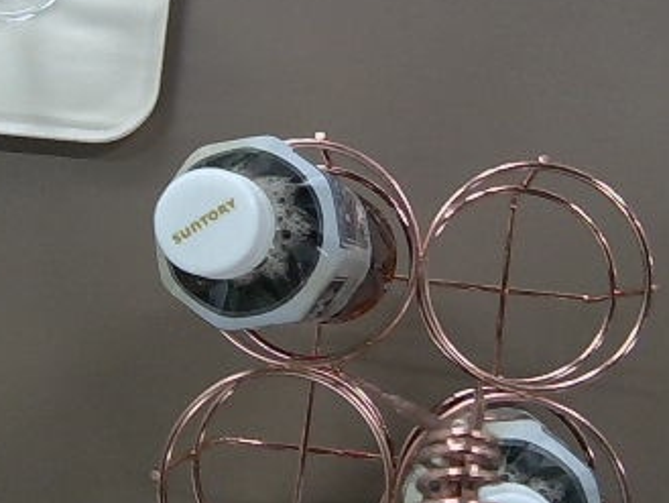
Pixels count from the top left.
Determine the additional camera distance of the surface at 358,499 over the capped tea seen at 232,225. I need it in centimetres. Answer in JSON.
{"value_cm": 23.0}
Which object lies further away from the lens, the cream plate seen at 39,72 or the surface at 332,263? Answer in JSON.
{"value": "cream plate seen at 39,72"}
Let me know whether the surface at 533,251 is farther from the camera than 40 cm. Answer in JSON.
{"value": true}
